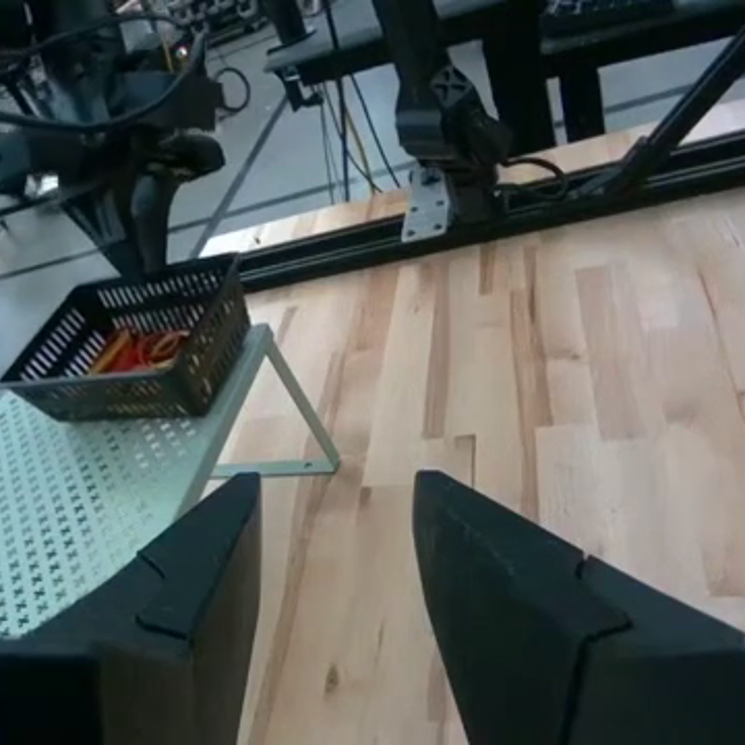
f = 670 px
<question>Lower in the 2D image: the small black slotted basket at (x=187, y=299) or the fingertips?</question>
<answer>the fingertips</answer>
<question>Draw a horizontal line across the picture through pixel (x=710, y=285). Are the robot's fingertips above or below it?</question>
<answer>below</answer>
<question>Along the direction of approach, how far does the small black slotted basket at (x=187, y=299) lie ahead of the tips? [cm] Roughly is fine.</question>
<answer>about 37 cm</answer>
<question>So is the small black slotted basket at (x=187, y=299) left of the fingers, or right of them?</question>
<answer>left</answer>
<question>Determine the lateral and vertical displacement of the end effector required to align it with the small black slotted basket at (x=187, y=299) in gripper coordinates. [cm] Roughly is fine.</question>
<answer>left: 8 cm, down: 5 cm</answer>
